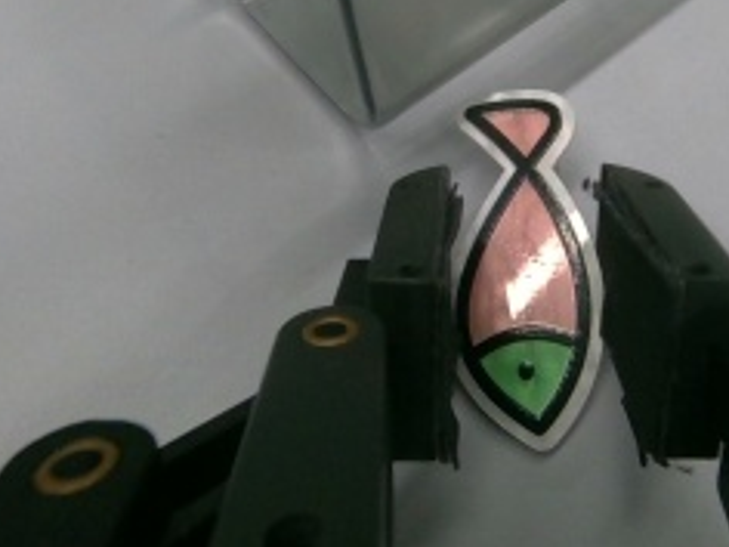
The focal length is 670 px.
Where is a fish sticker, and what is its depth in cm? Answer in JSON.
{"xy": [532, 279], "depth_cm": 9.1}
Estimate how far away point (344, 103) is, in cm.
11.9
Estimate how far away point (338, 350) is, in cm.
6.6
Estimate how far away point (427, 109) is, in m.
0.130
